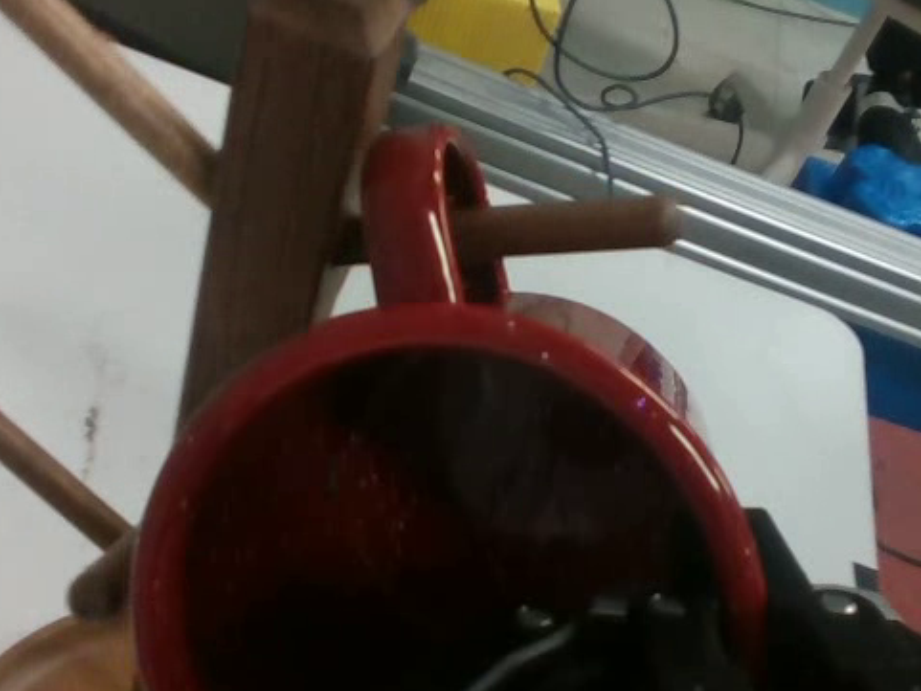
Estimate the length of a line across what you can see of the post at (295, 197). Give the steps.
Real span ≈ 2.2 cm
Edge pixels: (216, 180), (343, 208)
Span in the image = √((343 − 216)² + (208 − 180)²) = 130 px
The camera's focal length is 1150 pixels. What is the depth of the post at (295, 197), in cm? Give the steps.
Distance = focal length × real span / span in the image = 1150 × 2.2 / 130 = 19.5 cm
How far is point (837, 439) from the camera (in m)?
0.649
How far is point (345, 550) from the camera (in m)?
0.203
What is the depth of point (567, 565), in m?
0.210
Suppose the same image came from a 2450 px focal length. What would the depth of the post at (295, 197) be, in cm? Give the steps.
Distance = focal length × real span / span in the image = 2450 × 2.2 / 130 = 41.5 cm
